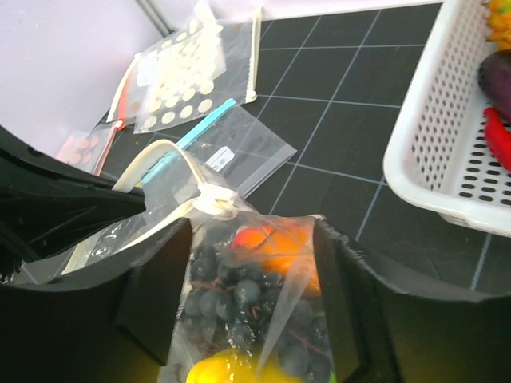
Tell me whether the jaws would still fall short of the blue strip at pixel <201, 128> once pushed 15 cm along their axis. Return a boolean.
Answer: true
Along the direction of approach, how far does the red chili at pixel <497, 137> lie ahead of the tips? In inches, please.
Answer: 5.4
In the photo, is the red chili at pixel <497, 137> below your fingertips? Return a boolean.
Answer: false
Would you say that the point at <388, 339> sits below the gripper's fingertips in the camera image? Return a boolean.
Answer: true
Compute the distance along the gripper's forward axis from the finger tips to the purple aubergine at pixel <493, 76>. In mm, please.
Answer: 194
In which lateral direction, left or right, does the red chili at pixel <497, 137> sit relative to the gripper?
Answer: right
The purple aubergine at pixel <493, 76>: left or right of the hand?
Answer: right
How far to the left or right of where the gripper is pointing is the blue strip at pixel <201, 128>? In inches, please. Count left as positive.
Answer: 3.5
